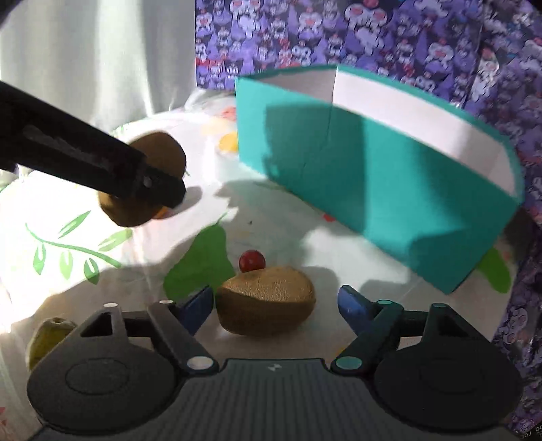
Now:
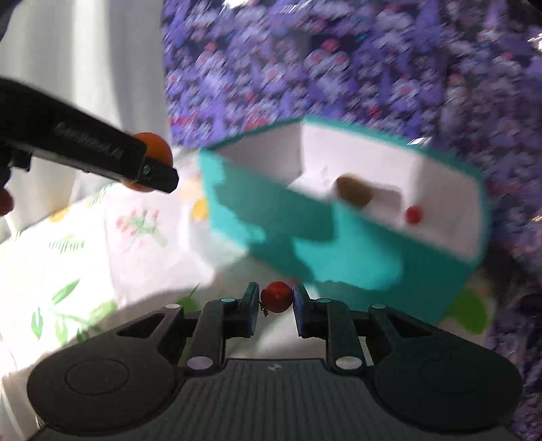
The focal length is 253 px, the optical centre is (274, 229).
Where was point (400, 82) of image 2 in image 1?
[435, 46]
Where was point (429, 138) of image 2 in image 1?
[460, 102]
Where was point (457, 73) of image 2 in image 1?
[490, 48]
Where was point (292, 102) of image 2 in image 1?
[328, 50]
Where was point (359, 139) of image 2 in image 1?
[392, 92]
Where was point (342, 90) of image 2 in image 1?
[378, 45]
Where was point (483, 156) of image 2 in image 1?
[510, 127]
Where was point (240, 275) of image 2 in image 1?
[270, 206]
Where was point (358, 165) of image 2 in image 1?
[389, 117]
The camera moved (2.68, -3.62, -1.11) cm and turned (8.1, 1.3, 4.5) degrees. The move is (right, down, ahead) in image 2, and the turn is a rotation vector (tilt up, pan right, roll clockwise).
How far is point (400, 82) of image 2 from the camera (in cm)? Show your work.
In image 1: (435, 46)
Lens distortion: too large to triangulate
Depth ≈ 29.1 cm
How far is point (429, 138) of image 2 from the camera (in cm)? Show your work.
In image 1: (460, 102)
Lens distortion: too large to triangulate
Depth ≈ 31.8 cm
